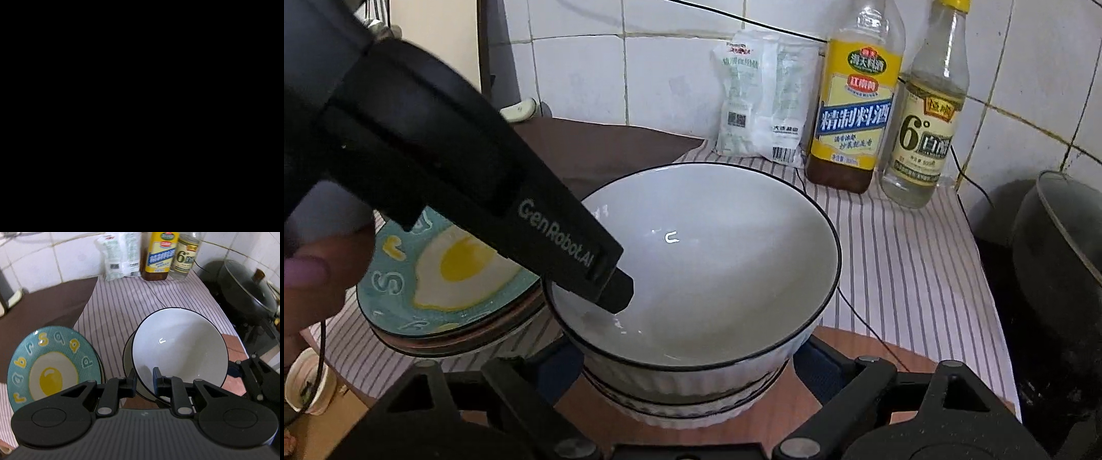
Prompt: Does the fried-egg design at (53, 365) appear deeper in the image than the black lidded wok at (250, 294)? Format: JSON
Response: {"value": false}

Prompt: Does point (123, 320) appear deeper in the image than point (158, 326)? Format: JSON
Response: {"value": true}

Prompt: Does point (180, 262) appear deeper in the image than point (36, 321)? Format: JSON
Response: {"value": true}

